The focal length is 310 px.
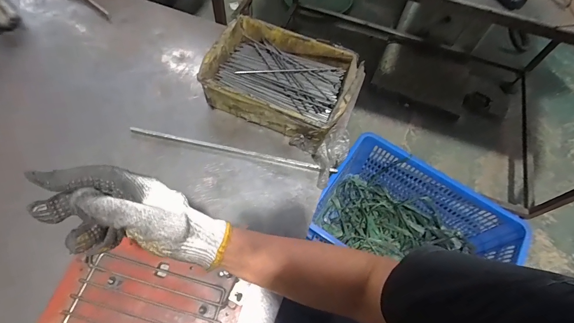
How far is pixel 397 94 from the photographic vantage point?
59.77 inches

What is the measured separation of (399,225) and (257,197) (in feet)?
2.62

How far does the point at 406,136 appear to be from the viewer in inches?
56.81

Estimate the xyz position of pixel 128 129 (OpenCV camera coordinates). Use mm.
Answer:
(-277, -56, 545)

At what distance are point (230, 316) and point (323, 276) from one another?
15.6cm

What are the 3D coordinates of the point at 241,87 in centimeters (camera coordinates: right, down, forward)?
(-7.8, -12.8, 53.7)

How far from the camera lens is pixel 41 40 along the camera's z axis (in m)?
0.64

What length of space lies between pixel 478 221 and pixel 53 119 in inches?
47.84

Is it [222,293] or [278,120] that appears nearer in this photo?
[222,293]

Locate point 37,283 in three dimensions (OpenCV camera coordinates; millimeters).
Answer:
(-339, 165, 424)

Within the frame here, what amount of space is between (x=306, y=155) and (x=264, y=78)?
0.16 metres

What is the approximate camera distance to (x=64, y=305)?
0.41m

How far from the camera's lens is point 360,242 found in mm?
1107

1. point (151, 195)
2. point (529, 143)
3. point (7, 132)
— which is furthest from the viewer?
point (529, 143)

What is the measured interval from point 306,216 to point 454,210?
0.85 metres

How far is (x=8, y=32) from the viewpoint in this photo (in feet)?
2.05

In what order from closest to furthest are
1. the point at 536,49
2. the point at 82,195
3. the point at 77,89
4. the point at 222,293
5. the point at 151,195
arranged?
1. the point at 82,195
2. the point at 151,195
3. the point at 222,293
4. the point at 77,89
5. the point at 536,49

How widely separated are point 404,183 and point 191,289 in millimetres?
924

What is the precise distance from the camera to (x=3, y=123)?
542 mm

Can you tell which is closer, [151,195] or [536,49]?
[151,195]

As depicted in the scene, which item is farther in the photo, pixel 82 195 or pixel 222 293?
pixel 222 293

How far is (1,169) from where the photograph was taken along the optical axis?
1.625 feet

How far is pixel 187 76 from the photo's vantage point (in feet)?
2.02
